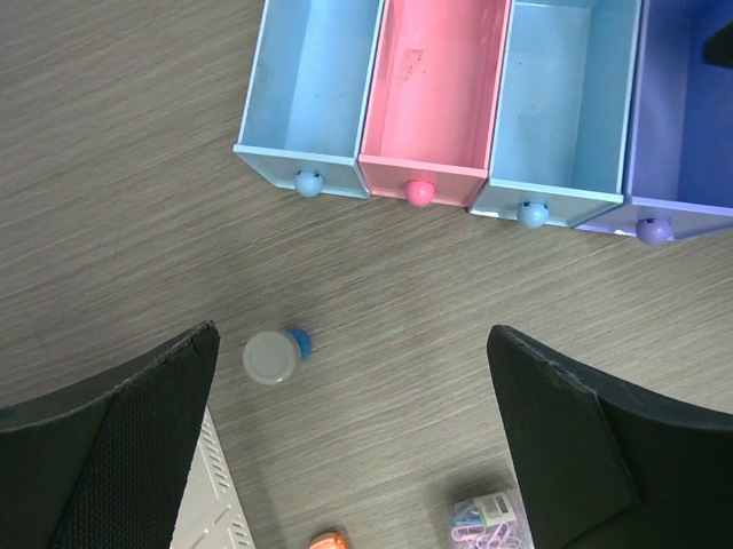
How far into the scene is the point at (245, 54), counting from the camera, in m?

about 0.349 metres

From where this photo was taken, how far away is the point at (64, 323), in m?

about 0.343 metres

What's the straight distance from the point at (64, 323) over to the point at (245, 54), in m?

about 0.251 metres

camera to the point at (34, 87) distance pls
In m, please.

about 0.361 metres

distance the point at (148, 62) and the point at (392, 233)
In m, please.

about 0.240 metres

From the camera, how far is the point at (148, 62), in m?

about 0.355 metres

Depth reading at the point at (188, 256), in m?

about 0.340 metres

